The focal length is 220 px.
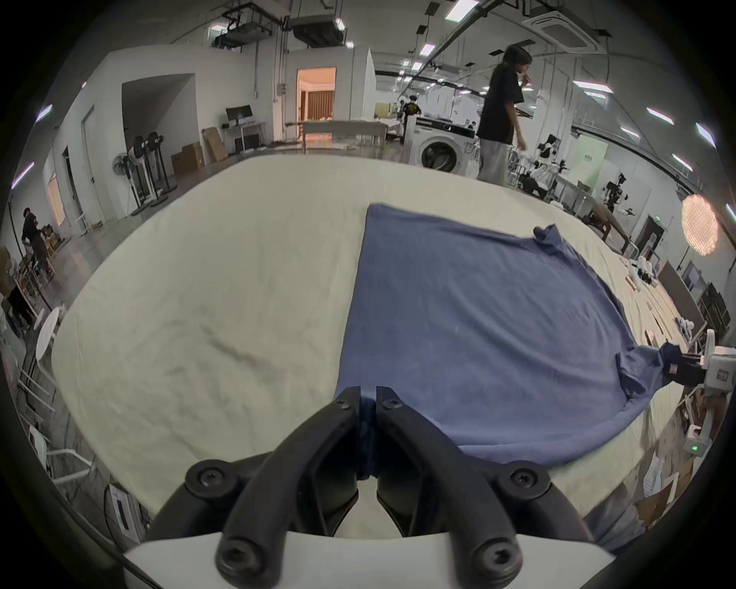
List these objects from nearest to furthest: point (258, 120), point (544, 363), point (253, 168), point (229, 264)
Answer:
1. point (544, 363)
2. point (229, 264)
3. point (253, 168)
4. point (258, 120)

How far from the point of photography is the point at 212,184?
562 millimetres

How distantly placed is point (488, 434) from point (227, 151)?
21.069 ft

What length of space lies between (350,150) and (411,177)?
4.579 m

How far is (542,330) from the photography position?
0.257 meters

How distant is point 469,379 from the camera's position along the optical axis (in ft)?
0.674

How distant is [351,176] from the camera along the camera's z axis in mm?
627

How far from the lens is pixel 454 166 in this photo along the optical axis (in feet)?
5.841

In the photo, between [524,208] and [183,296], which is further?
[524,208]

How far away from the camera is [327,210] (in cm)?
43.1

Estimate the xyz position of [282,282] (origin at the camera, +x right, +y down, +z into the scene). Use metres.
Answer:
(-0.115, -0.017, 0.276)

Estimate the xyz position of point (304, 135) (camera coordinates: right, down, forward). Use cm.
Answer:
(-61.4, -151.4, 165.0)

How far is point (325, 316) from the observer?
0.806 feet

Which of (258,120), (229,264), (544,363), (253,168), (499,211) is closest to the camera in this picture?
(544,363)

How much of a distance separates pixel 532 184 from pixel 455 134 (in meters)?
3.511

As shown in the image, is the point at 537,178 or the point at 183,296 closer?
the point at 183,296

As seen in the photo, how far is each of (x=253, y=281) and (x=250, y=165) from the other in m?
0.788

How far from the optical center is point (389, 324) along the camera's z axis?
0.246 meters

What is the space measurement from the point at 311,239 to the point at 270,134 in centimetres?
660.6

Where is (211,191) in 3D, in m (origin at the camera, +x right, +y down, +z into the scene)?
(-0.491, -0.325, 0.513)

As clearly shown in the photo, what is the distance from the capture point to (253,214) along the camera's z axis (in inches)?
15.80

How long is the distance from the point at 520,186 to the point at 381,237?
5.505 meters

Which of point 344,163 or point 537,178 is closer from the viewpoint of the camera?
point 344,163
